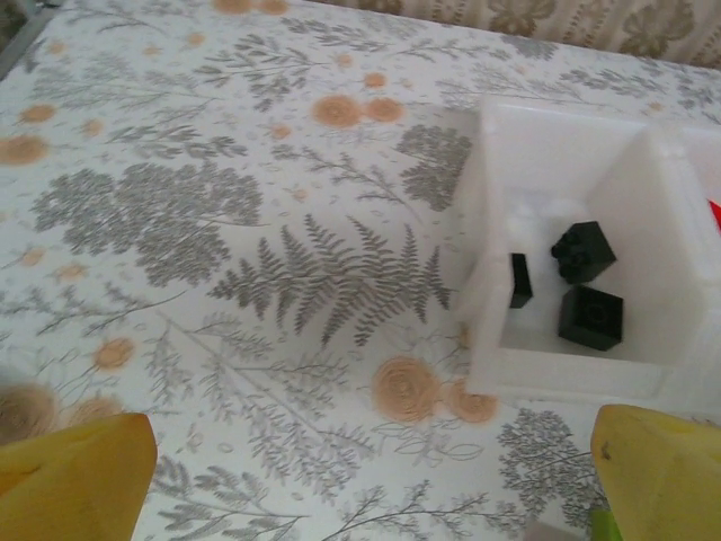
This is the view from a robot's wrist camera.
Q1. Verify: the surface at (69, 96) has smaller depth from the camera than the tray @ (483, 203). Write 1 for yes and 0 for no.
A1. 0

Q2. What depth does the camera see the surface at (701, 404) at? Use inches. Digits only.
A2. 9.4

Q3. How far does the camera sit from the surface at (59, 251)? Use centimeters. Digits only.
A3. 28.9

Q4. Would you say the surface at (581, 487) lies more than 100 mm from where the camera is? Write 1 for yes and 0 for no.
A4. 1

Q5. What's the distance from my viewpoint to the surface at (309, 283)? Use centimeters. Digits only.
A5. 29.4

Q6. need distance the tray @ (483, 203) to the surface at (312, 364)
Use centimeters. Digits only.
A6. 14.1

